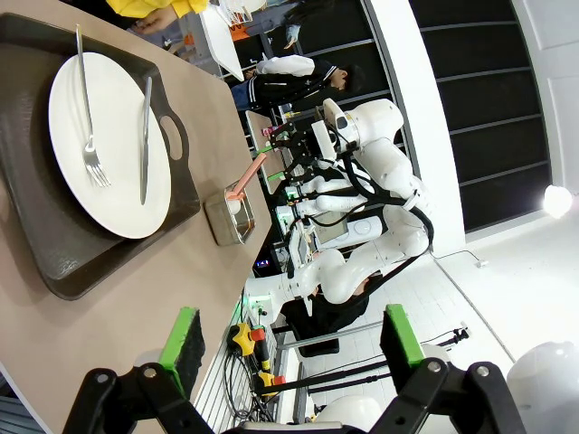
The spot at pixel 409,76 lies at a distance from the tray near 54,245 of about 15.6 ft.
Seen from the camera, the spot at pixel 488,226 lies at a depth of 15.1 ft.
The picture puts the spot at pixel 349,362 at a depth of 10.4 ft.
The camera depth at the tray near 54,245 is 0.9 ft.
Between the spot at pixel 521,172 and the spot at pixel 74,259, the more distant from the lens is the spot at pixel 521,172.
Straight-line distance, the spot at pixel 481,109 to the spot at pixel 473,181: 3.6 ft.
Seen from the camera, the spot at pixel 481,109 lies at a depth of 13.5 ft.
